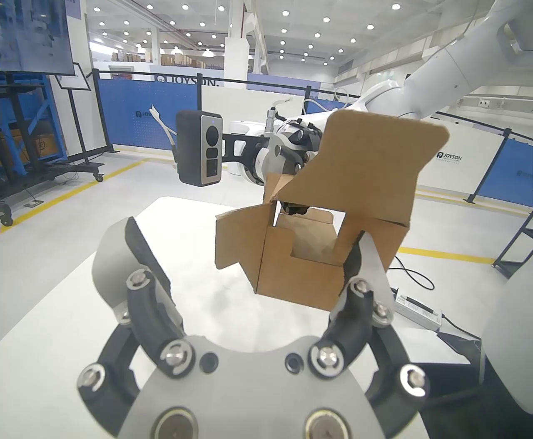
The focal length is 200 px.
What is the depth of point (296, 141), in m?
0.185
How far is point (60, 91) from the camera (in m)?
2.180
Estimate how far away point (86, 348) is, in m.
0.259
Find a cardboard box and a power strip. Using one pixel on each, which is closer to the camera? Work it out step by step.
Cardboard box: pixel (369, 162), depth ≈ 7.4 cm
Power strip: pixel (406, 305), depth ≈ 107.0 cm
Depths: 7.4 < 107.0
Closer to the camera: cardboard box
